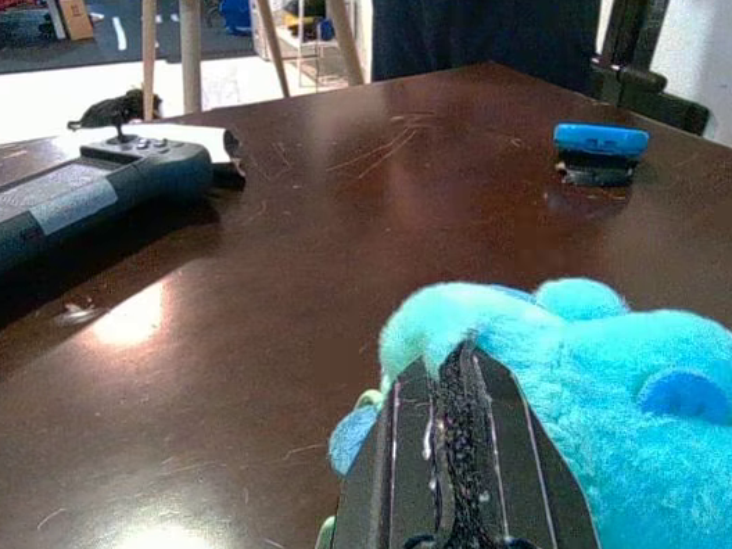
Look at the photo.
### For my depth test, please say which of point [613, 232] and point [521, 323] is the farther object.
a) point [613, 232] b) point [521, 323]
a

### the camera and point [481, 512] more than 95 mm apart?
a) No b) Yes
a

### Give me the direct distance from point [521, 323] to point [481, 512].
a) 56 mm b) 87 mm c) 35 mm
a

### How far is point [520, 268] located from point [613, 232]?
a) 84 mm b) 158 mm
a

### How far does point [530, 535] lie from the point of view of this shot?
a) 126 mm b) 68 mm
b

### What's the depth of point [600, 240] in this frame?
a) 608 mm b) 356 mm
b

